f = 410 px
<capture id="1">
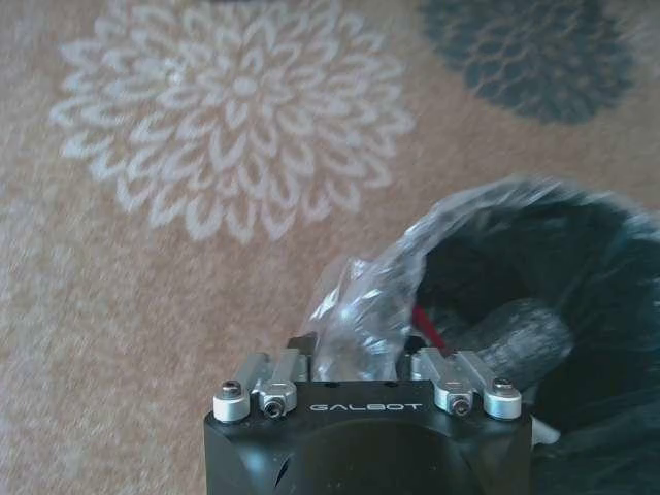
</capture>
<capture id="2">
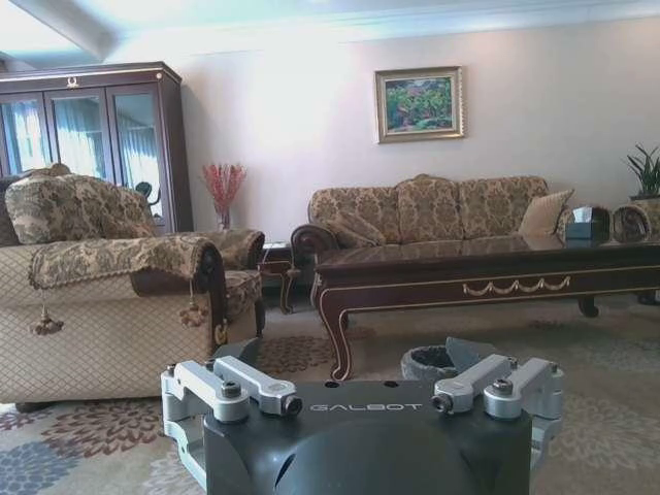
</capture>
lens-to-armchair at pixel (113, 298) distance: 1425 mm
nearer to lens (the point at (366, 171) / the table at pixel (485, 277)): The table at pixel (485, 277)
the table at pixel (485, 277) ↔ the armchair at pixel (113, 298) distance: 1422 mm
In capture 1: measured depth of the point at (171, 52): 521 mm
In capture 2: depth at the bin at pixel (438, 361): 1304 mm
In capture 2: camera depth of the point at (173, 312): 1513 mm
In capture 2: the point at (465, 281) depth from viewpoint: 1666 mm
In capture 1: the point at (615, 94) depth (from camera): 624 mm
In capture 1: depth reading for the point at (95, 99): 479 mm
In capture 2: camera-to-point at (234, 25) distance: 3579 mm
